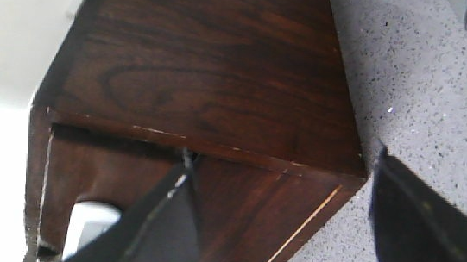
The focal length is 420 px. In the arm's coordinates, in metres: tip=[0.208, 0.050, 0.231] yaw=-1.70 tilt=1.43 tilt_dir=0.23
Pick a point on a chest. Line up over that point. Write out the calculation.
Chest: at (208, 51)
Going straight down, the gripper lands: right of the picture
Gap right in the picture ≈ -0.099 m
Gap up in the picture ≈ 0.171 m
Picture right, in the arm's axes = (cos(yaw), sin(yaw)) = (cos(-1.70), sin(-1.70)) = (-0.129, -0.992)
Picture up, in the arm's axes = (-sin(yaw), cos(yaw)) = (0.992, -0.129)
Move = gap right · picture right + gap up · picture up = -0.099 · (-0.129, -0.992) + 0.171 · (0.992, -0.129) = (0.182, 0.076) m
Target = tip + move = (0.208, 0.050) + (0.182, 0.076) = (0.390, 0.126) m
Distance to move = √(0.182² + 0.076²) = 0.197 m
Lined up to begin with (within 0.02 m)? 0.197 ≥ 0.02, so no
